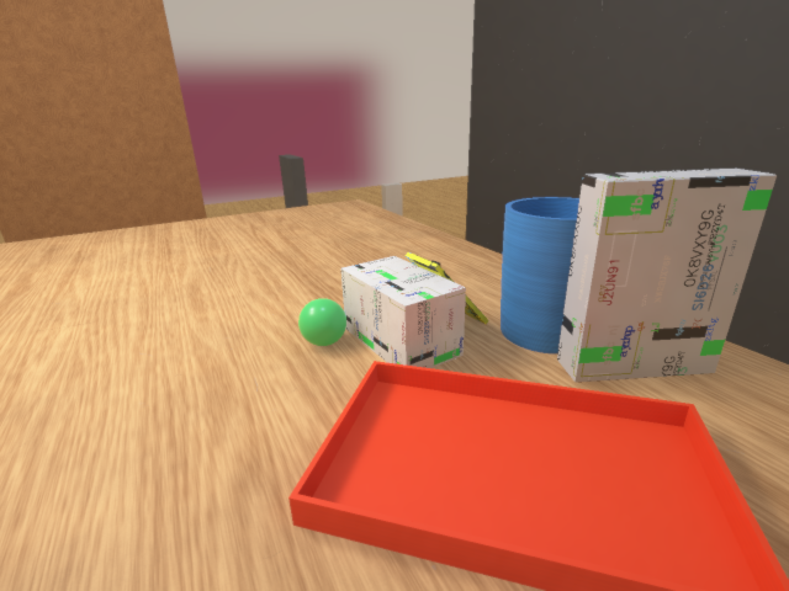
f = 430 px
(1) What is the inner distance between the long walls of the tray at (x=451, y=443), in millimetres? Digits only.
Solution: 116
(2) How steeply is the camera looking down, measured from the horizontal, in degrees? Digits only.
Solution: 23
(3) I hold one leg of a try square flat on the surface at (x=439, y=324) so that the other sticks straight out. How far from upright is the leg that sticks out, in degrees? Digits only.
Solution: 90
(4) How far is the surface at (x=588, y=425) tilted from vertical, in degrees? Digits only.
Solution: 90
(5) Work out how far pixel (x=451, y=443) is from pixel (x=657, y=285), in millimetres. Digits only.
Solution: 168
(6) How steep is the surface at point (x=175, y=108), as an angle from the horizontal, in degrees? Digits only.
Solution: 90
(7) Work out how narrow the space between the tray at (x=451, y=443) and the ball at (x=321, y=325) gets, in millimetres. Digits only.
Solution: 55
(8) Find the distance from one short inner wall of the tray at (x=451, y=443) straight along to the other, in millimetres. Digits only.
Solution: 191
